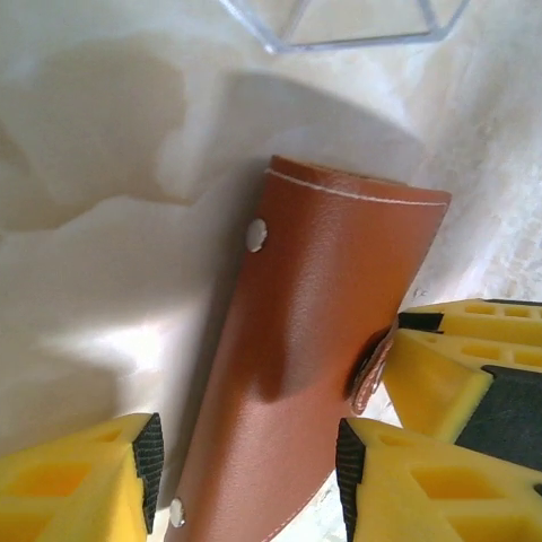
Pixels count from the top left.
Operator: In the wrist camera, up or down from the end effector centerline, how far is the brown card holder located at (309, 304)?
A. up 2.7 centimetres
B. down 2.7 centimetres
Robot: A. up 2.7 centimetres
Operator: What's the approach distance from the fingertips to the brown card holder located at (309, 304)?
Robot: 0.8 centimetres
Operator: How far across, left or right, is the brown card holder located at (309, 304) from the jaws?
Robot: Right 1.2 centimetres
